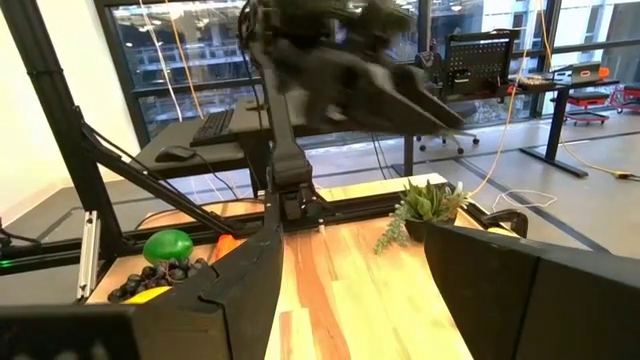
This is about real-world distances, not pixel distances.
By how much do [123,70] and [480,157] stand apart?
372.1 centimetres

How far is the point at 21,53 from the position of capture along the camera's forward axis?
490 millimetres

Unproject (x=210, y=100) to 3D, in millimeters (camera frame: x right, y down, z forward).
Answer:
(-1249, -854, 3482)

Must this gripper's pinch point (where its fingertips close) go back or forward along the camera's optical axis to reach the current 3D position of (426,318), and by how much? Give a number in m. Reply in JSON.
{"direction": "forward", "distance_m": 0.334}

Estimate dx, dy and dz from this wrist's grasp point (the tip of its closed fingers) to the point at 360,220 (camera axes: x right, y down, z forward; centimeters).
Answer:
(6.3, 6.9, 58.7)

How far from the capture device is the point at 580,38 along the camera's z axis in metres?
3.779

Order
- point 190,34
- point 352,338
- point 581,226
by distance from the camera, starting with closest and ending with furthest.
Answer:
1. point 352,338
2. point 581,226
3. point 190,34

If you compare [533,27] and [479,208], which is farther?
[533,27]

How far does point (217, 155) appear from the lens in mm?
1007

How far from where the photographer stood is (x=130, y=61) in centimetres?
325.4

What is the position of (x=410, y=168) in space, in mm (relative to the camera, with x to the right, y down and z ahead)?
(751, -99, 2888)

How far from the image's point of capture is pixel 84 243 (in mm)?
579

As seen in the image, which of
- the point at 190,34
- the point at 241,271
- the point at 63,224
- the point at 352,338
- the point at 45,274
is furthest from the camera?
the point at 190,34

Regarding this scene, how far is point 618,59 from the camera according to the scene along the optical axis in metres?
3.925

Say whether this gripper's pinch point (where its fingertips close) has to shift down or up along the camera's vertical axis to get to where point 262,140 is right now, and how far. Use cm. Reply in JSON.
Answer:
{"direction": "up", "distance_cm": 13.7}

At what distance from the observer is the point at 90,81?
299.1cm

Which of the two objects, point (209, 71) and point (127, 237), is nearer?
point (127, 237)

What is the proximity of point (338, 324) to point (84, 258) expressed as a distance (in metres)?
0.466

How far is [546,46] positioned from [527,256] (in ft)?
15.032

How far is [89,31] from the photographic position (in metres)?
2.951

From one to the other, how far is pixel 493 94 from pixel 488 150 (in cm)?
136.1

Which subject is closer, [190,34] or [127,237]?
[127,237]

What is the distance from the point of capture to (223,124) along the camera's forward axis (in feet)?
4.038

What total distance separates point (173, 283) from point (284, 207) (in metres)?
0.259

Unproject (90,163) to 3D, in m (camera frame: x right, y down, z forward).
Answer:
(-0.418, -0.029, 0.567)

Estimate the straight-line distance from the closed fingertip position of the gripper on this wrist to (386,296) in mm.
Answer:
419

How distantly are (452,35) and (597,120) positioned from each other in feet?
9.668
